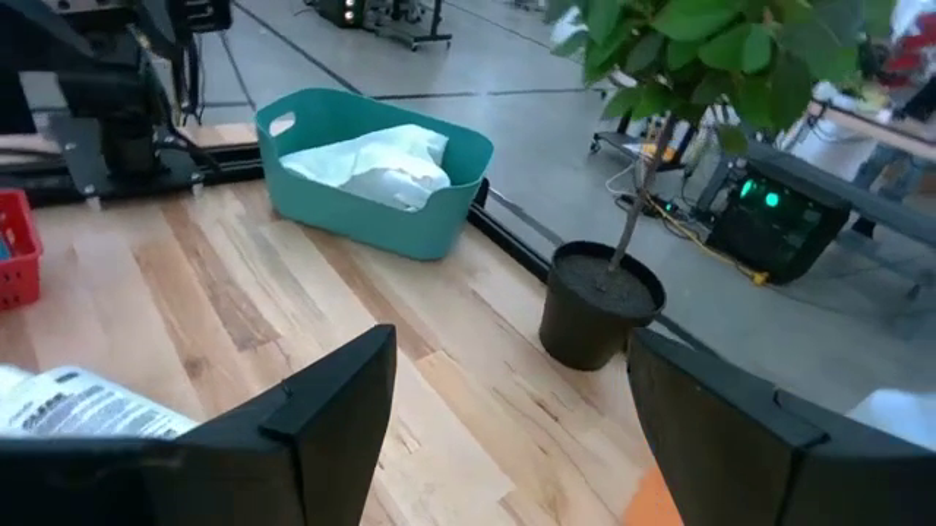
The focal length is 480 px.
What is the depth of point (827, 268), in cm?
290.6
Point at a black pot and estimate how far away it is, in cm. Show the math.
Location: (582, 329)
Opposite edges: (548, 296), (650, 322)
Size in pixels = sqrt((650 - 548)**2 + (322 - 296)**2) = 105 px
True size ~ 10.0 cm
Distance from the camera = focal length * true size / size in pixels = 480 * 10.0 / 105 = 45.7 cm
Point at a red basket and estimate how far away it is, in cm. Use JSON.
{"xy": [27, 291], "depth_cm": 40.6}
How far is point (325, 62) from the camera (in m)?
3.872
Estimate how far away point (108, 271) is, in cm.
46.7
